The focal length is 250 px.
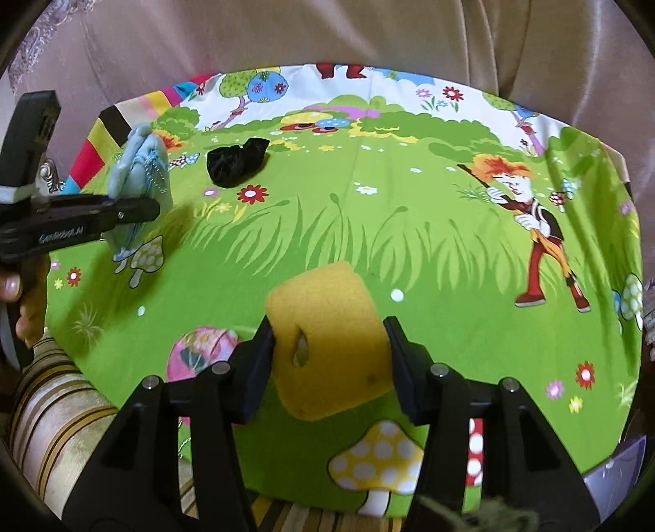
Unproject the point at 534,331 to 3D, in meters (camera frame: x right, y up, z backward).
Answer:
(0.172, -0.065, -0.155)

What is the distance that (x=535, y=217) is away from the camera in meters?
0.232

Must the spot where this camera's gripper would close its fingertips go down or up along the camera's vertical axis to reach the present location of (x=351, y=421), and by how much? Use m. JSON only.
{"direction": "down", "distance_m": 0.070}

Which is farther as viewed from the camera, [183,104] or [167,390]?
[183,104]

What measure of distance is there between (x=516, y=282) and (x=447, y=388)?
0.180 metres

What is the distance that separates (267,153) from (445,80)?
1.284 feet

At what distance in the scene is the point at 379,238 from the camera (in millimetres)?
220

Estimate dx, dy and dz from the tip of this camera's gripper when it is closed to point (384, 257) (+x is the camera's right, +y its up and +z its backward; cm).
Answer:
(4.4, 3.4, -7.9)

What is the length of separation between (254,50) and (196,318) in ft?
1.770

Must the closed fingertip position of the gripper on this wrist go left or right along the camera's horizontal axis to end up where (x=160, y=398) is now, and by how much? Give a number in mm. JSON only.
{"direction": "left", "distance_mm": 55}

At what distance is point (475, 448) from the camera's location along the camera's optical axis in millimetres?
111

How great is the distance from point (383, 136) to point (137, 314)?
0.383 m

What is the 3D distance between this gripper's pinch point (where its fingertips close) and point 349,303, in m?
0.027

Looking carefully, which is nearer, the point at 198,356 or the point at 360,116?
the point at 198,356

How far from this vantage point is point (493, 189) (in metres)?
0.261

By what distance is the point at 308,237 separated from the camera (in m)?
0.225

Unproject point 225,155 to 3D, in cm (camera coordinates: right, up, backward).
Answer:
(-13.2, 12.4, -28.0)

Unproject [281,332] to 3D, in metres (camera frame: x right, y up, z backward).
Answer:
(-0.022, -0.033, -0.104)

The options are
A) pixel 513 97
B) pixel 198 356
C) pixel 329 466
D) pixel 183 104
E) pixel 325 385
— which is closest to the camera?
pixel 325 385

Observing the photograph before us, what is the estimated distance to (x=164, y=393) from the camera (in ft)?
0.200

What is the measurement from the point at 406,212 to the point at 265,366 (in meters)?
0.200

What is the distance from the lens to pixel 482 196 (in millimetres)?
253

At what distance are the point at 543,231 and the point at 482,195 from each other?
9.1 centimetres

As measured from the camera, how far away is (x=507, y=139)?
1.101ft

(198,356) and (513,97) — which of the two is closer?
(198,356)

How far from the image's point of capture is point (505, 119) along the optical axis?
356mm

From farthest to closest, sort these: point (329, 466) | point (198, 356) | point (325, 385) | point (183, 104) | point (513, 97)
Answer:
1. point (183, 104)
2. point (513, 97)
3. point (198, 356)
4. point (329, 466)
5. point (325, 385)
